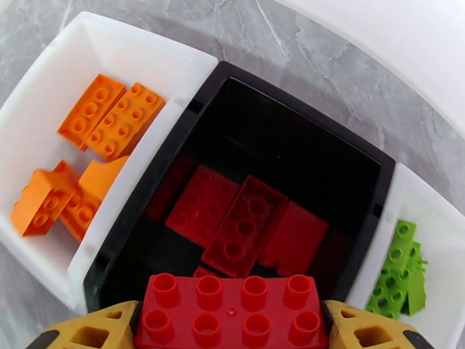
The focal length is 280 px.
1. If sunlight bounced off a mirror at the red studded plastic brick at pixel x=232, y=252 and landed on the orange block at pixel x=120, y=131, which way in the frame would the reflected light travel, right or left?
left
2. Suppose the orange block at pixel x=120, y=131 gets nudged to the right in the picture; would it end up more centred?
yes
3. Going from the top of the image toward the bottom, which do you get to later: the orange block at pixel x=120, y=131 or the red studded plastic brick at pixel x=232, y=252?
the red studded plastic brick
